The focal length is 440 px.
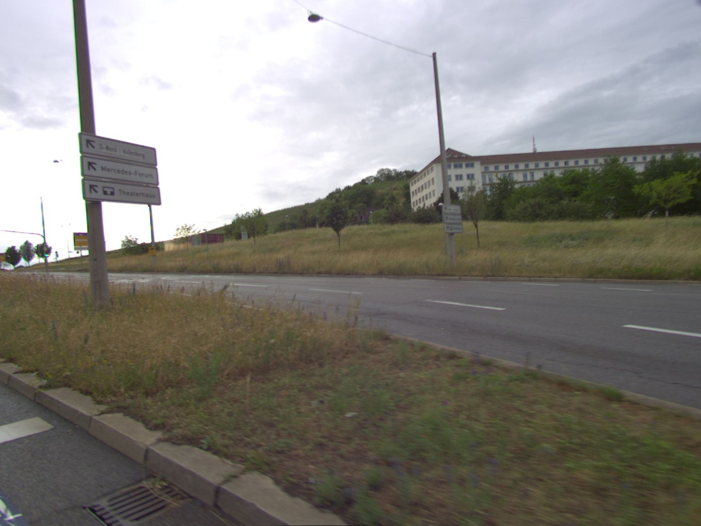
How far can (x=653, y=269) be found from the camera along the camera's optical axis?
56.0ft

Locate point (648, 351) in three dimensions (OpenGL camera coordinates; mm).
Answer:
(3869, -1120, -5953)

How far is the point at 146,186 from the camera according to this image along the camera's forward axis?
11.1 metres

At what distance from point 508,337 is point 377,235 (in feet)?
147

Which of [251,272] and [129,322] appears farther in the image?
[251,272]

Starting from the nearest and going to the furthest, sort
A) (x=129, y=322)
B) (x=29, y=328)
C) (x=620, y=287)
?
(x=29, y=328) → (x=129, y=322) → (x=620, y=287)

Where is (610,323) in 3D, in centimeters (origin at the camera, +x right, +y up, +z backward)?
(452, -103, -794)

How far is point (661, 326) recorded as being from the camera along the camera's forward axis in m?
7.56

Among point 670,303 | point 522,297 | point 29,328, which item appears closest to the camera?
point 29,328

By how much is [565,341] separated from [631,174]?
6654 cm

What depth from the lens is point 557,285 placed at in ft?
53.4

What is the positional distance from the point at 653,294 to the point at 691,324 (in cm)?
529

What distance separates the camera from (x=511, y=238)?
128ft

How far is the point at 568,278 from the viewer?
18.4 m

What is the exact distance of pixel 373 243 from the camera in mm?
46998

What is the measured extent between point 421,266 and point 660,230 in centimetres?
2056

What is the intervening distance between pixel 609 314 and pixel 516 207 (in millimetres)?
54869

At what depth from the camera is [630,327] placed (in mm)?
7710

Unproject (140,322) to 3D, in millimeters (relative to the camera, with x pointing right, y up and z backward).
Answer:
(-3802, -1052, -7696)

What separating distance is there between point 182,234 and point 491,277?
46.1 meters

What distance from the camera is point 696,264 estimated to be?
55.7ft

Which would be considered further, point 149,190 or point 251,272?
point 251,272

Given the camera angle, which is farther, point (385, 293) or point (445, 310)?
point (385, 293)
